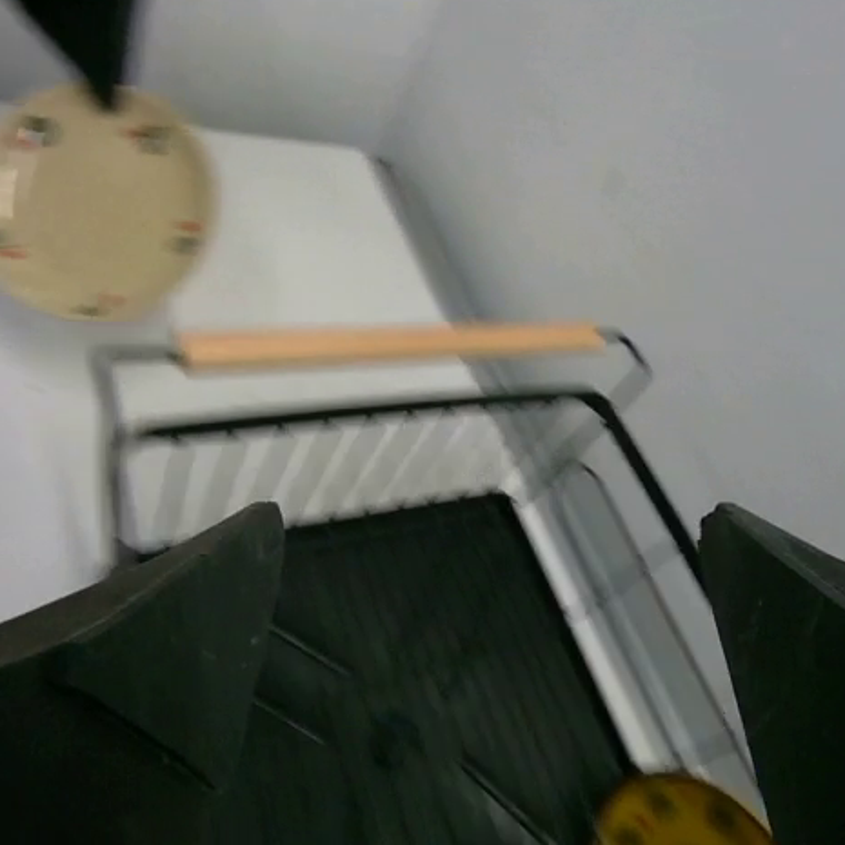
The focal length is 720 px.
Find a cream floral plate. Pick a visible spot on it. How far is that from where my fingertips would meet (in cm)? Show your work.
Where the fingertips would meet: pixel (490, 521), depth: about 14.9 cm
Cream floral plate: pixel (93, 204), depth: about 44.7 cm
Ahead = object depth - fingertip depth = 44.7 - 14.9 = 29.8 cm
Right of the fingertips: about -25.6 cm
Down from the fingertips: about -15.6 cm
Distance = sqrt(ahead^2 + right^2 + down^2) = sqrt(29.8^2 + (-25.6)^2 + (-15.6)^2) = 42.3 cm
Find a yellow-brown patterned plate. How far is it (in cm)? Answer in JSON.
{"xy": [666, 807], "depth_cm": 42.0}
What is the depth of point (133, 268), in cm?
44.9
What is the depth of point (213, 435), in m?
0.352
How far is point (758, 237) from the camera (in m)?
0.537
